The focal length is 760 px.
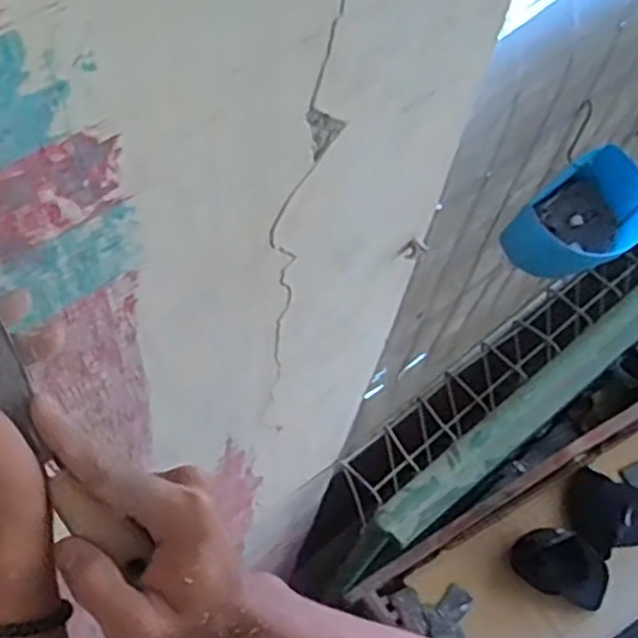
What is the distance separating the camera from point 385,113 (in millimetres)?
529

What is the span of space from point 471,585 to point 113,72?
1943 mm

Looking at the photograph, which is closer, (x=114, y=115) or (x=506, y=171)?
(x=114, y=115)

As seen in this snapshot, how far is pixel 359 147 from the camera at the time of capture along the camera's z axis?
20.93 inches

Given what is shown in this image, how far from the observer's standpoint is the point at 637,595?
80.75 inches

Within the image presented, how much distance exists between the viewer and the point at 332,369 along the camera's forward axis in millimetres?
893

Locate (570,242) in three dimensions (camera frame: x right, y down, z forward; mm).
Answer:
(330, -96, 1077)

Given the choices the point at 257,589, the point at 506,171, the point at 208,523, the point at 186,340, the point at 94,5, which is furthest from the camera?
the point at 506,171

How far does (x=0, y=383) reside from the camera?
343 mm

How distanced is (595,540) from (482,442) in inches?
39.95

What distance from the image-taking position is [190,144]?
16.32 inches

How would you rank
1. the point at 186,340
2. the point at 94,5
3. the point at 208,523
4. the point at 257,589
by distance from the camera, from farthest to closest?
the point at 186,340 > the point at 257,589 > the point at 208,523 > the point at 94,5

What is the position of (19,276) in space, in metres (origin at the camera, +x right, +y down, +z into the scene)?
(-0.159, -0.022, 0.394)

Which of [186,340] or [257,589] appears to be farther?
[186,340]

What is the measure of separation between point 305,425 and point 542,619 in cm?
137.2

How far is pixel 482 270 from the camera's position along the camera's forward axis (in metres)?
1.259

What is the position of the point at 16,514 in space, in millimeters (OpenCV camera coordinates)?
(-136, 88, 322)

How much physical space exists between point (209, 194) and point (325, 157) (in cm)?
9.2

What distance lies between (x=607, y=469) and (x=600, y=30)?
1.612m

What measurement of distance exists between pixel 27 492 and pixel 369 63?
312mm

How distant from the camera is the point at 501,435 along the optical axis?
52.28 inches

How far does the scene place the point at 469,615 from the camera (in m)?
1.986

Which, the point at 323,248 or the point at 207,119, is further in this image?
the point at 323,248
